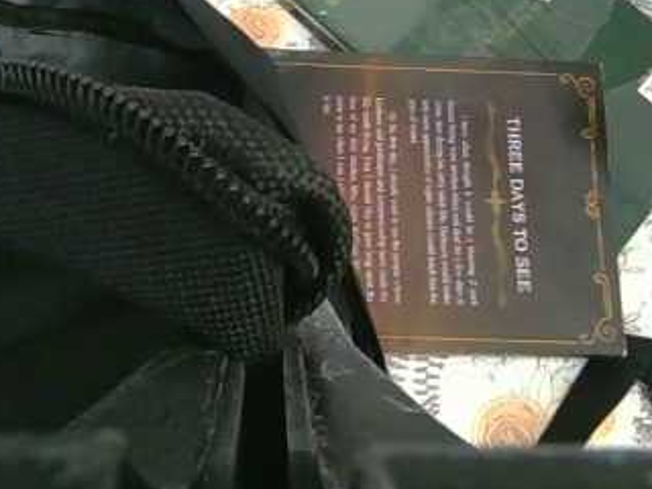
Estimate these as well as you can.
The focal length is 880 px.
does point [377, 198] exceed 900mm in distance from the camera
Yes or no?
No
Depth estimate for point [644, 9], please. I need it in millimeters. Tell me briefly.
515mm from the camera.
Estimate the camera's range to point [90, 235]. I need it in millimeters. Tell me briefly.
104mm or so.
is point [416, 145] further away than 180mm from cam
Yes or no?
Yes
Length of the straight line joining point [479, 233] and point [377, 198], in millimeters? Answer in a sentence.
It comes to 51mm.
Estimate how far from the lens point [622, 129] is. I need it in millimeters. Answer in a sentence.
It's roughly 462mm from the lens.
Range to point [618, 94], in millimeters? Tell me briefly.
About 468mm.
